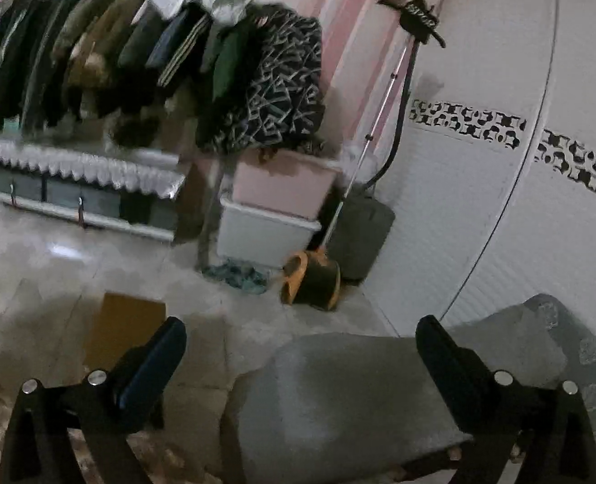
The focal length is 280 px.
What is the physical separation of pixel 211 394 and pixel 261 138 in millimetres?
962

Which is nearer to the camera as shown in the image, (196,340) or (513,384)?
(513,384)

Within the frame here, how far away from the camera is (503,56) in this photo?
0.858 metres

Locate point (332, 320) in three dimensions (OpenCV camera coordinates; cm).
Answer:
(16.9, 38.3, 133.0)

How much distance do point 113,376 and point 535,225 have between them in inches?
46.43

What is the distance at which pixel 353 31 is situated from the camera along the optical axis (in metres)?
1.352

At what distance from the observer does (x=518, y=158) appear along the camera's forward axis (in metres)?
0.842

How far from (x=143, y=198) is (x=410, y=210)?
4.794 ft

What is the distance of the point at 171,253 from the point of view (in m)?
1.367

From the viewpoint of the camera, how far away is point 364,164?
154.4 centimetres

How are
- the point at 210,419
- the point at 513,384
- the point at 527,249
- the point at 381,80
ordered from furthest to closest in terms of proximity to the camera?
the point at 381,80, the point at 527,249, the point at 210,419, the point at 513,384

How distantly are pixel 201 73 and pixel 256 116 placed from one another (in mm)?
360

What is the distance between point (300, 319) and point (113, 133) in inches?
55.60

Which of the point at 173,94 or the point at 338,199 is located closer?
the point at 173,94

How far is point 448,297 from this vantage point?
1116 mm

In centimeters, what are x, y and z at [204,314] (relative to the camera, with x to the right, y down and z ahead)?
(-37.8, 29.4, 106.5)

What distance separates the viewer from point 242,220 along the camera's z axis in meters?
1.417

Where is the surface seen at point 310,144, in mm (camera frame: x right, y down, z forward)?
(61, -493, 1355)

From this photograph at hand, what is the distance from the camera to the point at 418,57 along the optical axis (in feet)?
4.955

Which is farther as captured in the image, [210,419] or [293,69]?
[293,69]

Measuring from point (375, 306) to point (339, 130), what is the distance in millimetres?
1095

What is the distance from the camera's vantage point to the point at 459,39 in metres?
1.134

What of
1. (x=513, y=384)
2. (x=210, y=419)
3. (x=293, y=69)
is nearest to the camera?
(x=513, y=384)
